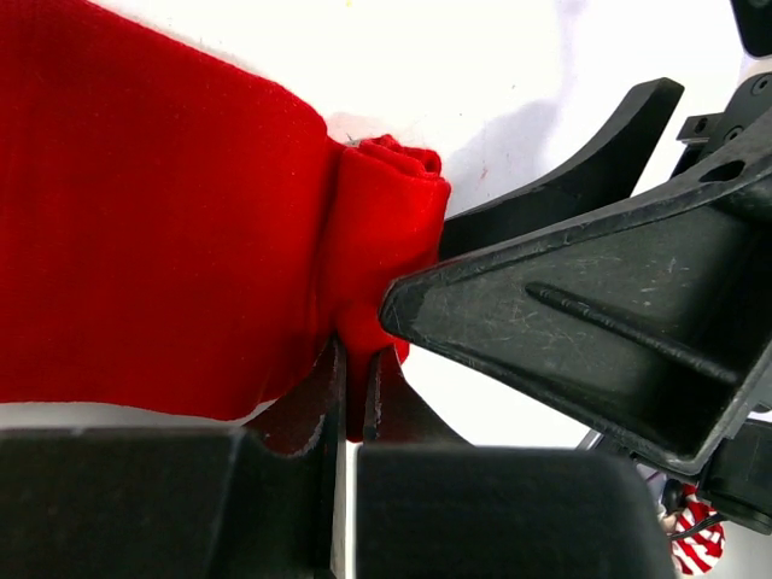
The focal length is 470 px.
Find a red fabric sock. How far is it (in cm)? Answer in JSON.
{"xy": [191, 235], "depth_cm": 11.8}
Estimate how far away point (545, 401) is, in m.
0.114
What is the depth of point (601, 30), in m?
0.254
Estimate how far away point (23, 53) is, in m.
0.088
